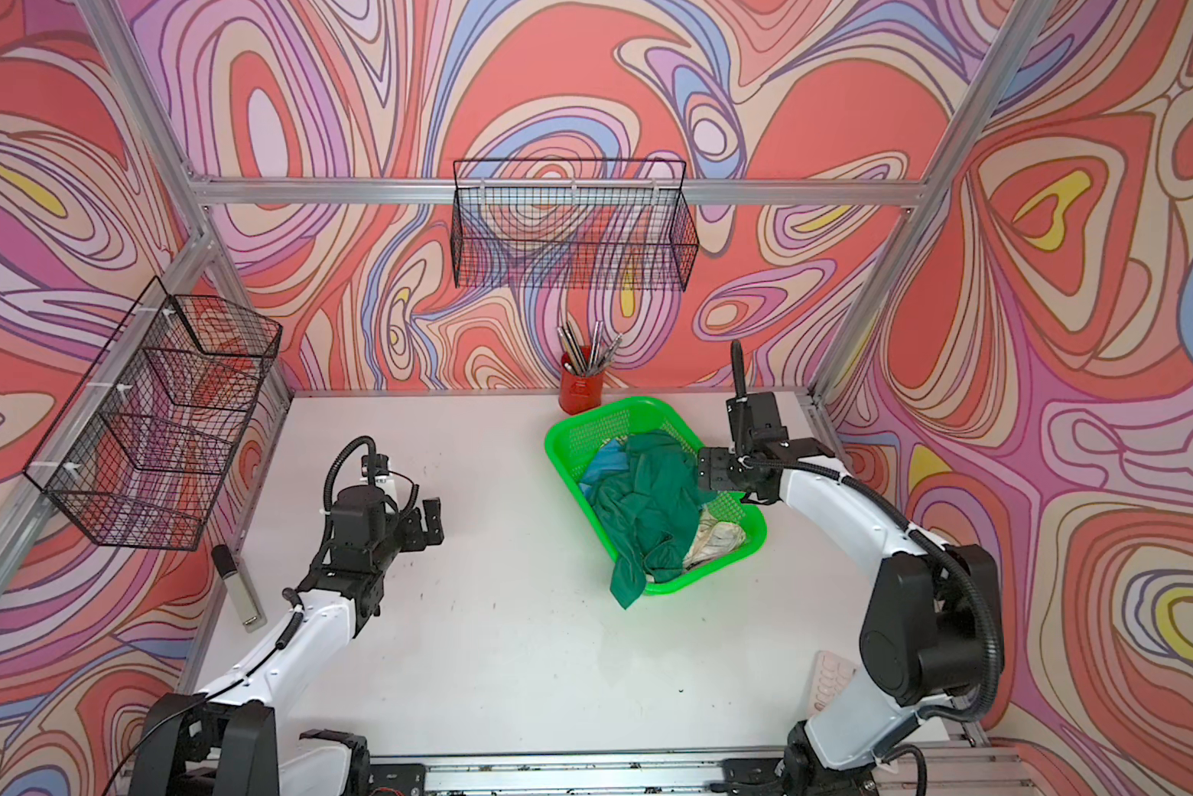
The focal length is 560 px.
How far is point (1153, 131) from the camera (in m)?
0.604
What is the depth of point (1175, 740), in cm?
58.1
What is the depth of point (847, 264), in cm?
105.5
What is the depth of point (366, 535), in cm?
67.7
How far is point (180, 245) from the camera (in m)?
0.918
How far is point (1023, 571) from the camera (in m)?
0.755
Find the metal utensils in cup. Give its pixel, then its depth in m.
(585, 361), 1.181 m
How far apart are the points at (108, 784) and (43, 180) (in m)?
0.669
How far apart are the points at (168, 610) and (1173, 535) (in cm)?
127.1
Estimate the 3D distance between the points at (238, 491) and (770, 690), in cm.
100.0
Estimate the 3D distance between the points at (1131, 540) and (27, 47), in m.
1.358
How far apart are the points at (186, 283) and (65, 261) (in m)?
0.187
